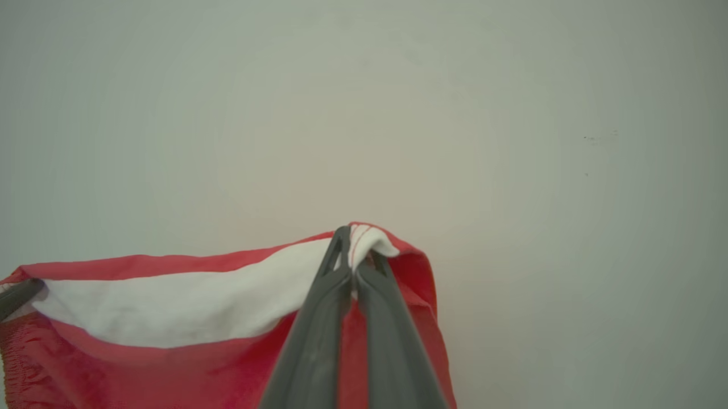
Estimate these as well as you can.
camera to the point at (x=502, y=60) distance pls About 229 millimeters.
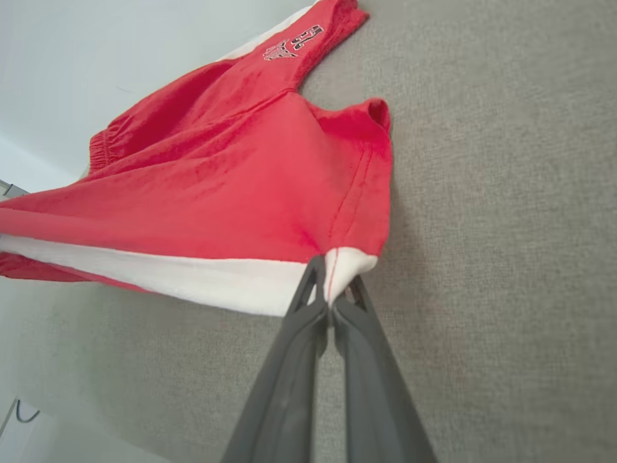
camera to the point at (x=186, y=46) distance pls About 654 millimeters.
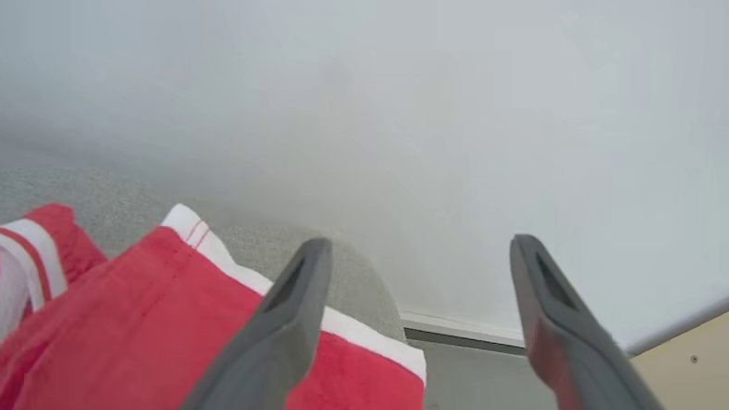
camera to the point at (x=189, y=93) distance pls About 377 millimeters.
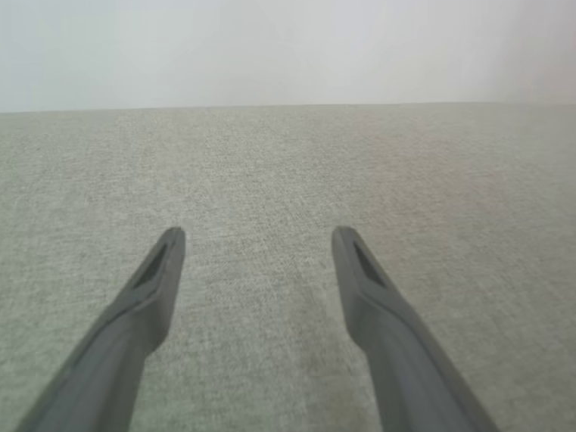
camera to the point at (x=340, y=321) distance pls About 121 millimeters.
